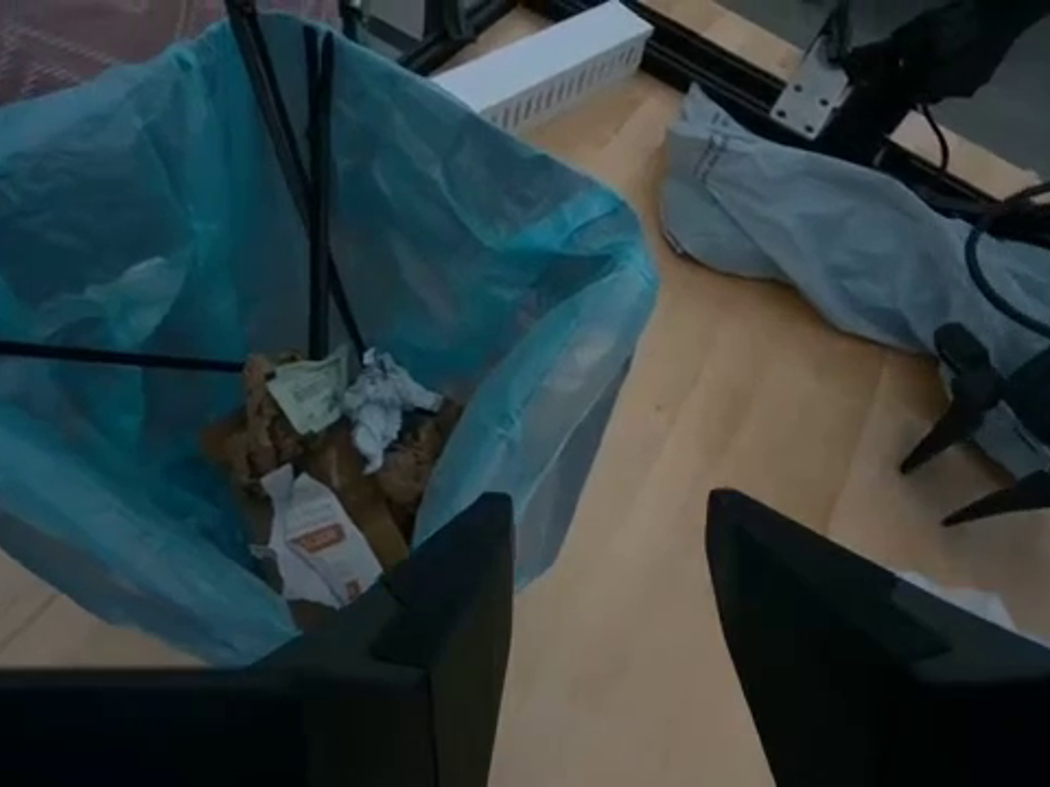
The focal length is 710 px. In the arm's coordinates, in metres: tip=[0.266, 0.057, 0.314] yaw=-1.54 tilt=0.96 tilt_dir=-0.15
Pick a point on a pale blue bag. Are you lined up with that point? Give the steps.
Pale blue bag: at (84, 226)
Going straight down, the gripper lands at: (425, 763)
Error right in the image ≈ -0.152 m
Error up in the image ≈ 0.140 m
Image right, in the arm's axes = (cos(yaw), sin(yaw)) = (cos(-1.54), sin(-1.54)) = (0.031, -1.000)
Image up, in the arm's axes = (-sin(yaw), cos(yaw)) = (1.000, 0.031)
Move = error right × image right + error up × image up = -0.152 × (0.031, -1.000) + 0.140 × (1.000, 0.031) = (0.135, 0.156) m
New position = tip + move = (0.266, 0.057) + (0.135, 0.156) = (0.401, 0.213) m
Length of the move = √(0.135² + 0.156²) = 0.206 m
Lined up (within 0.02 m)? 0.206 ≥ 0.02, so no
